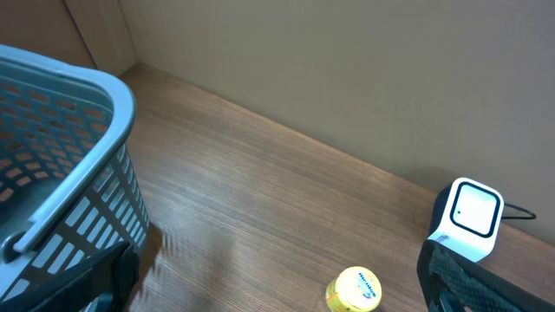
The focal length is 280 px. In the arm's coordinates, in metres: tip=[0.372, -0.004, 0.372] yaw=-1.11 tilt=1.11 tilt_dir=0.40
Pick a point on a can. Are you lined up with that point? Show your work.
Can: pixel (353, 290)
Going straight down, the gripper lands: below the picture
Offset right in the picture ≈ 0.133 m
Offset up in the picture ≈ 0.049 m
Picture right, in the arm's axes = (cos(yaw), sin(yaw)) = (cos(-1.11), sin(-1.11)) = (0.445, -0.896)
Picture up, in the arm's axes = (-sin(yaw), cos(yaw)) = (0.896, 0.445)
Move = offset right · picture right + offset up · picture up = 0.133 · (0.445, -0.896) + 0.049 · (0.896, 0.445) = (0.103, -0.097) m
New position = tip + move = (0.372, -0.004) + (0.103, -0.097) = (0.475, -0.101) m
Length of the move = √(0.103² + (-0.097)²) = 0.141 m
Lined up (within 0.02 m)? 0.141 ≥ 0.02, so no
